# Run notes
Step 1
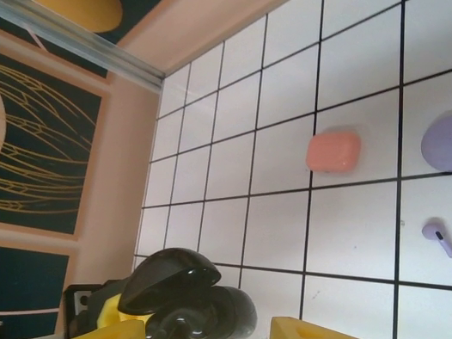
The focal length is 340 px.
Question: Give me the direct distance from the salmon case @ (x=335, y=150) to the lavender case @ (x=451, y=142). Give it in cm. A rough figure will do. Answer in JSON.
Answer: {"result_cm": 11}

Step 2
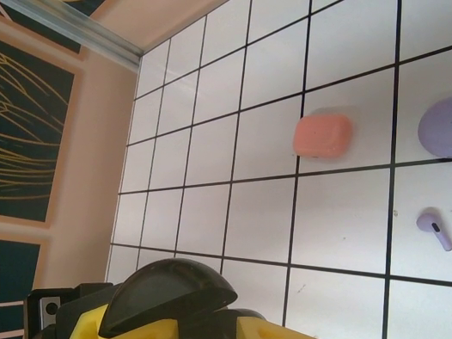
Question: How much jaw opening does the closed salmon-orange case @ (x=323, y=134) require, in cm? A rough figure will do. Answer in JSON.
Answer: {"result_cm": 6}

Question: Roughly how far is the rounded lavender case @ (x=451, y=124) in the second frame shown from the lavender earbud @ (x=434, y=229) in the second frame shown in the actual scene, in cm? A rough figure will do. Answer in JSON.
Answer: {"result_cm": 8}

